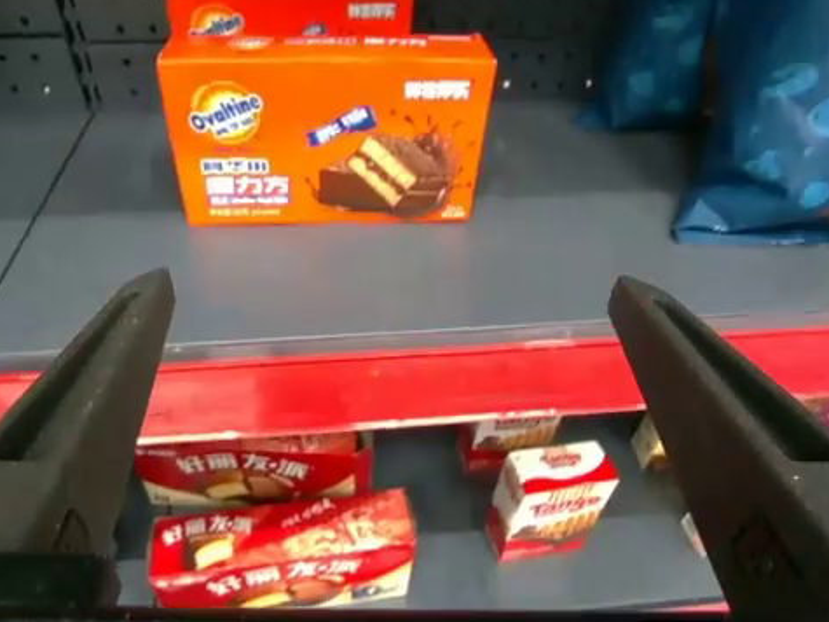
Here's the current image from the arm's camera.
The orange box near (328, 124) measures 0.106 m across.
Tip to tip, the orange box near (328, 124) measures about 0.179 m.
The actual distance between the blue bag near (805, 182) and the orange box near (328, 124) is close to 0.285 m.
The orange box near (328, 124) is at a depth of 0.327 m.
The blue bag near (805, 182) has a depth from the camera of 0.348 m.
